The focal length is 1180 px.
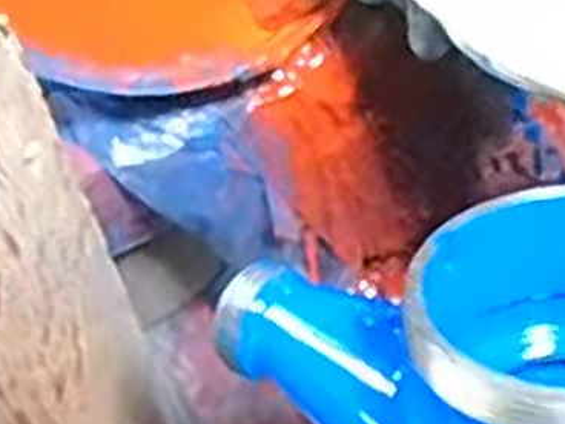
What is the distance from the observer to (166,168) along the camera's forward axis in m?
0.535

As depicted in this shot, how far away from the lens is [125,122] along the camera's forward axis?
0.531 m

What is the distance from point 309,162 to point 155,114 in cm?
8.7

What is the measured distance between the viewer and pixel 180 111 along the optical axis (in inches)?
20.77

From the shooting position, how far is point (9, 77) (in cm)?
39.5

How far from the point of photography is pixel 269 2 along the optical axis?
506mm

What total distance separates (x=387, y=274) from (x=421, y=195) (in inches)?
4.29

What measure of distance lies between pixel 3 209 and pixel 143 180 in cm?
17.3

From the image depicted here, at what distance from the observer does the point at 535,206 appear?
11.10 inches

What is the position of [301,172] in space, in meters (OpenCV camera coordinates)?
(0.010, -0.019, 0.582)

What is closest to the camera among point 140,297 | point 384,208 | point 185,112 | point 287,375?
point 287,375

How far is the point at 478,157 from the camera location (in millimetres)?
643

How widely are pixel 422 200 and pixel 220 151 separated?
0.522 ft

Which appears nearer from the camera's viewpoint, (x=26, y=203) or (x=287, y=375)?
(x=287, y=375)

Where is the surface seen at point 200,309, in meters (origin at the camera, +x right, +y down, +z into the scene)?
(-0.053, 0.063, 0.781)

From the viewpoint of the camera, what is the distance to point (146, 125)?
530 mm

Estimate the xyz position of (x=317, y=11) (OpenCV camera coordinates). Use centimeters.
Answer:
(1.5, -8.5, 49.7)

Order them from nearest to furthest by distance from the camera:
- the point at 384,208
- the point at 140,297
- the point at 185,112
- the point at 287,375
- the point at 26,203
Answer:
the point at 287,375 → the point at 26,203 → the point at 185,112 → the point at 384,208 → the point at 140,297

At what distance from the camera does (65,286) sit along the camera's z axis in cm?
41.9

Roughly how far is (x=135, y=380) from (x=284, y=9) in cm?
16.9

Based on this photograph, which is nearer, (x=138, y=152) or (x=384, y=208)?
(x=138, y=152)

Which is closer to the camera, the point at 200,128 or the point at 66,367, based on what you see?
the point at 66,367

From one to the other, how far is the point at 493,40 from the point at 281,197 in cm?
20.6
